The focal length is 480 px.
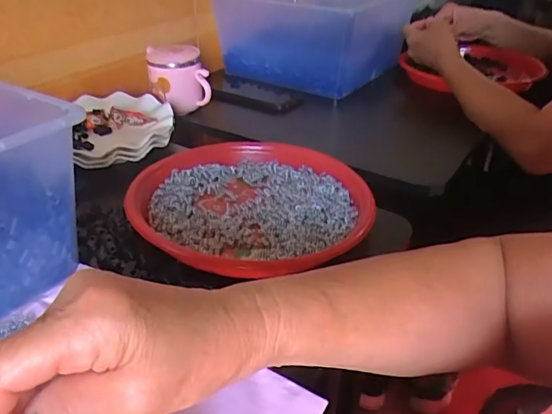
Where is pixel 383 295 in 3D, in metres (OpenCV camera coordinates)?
(0.065, 0.054, 0.294)

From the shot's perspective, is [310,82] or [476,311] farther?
[310,82]

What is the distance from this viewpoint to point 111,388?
0.19 meters

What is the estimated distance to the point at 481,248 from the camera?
1.137 ft

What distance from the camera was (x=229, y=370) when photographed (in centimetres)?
22.5

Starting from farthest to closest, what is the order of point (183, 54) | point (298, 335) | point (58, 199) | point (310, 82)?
point (310, 82) → point (183, 54) → point (58, 199) → point (298, 335)

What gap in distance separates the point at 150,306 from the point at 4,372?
0.198 ft

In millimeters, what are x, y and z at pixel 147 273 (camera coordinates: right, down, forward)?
(-109, 57, 400)

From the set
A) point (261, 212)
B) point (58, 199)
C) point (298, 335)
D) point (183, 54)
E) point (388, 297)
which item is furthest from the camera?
point (183, 54)

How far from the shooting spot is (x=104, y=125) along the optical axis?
61.7 centimetres

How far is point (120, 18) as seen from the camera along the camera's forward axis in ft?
2.50

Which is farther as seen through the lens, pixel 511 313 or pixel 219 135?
pixel 219 135

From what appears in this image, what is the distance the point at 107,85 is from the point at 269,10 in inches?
10.64

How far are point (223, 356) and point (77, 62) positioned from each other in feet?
1.98

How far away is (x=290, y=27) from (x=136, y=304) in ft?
2.09

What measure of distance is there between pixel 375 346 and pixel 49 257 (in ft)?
0.84

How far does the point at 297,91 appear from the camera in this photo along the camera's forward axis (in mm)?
822

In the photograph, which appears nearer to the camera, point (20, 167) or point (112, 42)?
point (20, 167)

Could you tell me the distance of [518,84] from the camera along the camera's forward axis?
0.80m

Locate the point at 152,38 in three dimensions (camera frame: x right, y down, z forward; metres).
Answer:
(-0.217, -0.297, 0.828)

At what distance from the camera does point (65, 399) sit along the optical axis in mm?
202

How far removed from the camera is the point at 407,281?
0.31 m

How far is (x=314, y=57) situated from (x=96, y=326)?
2.153 ft
